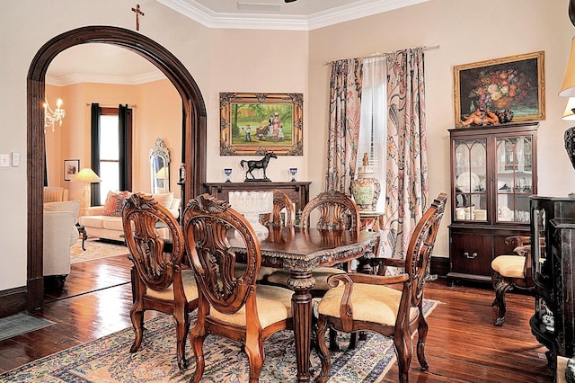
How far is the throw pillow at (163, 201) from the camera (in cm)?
730.9
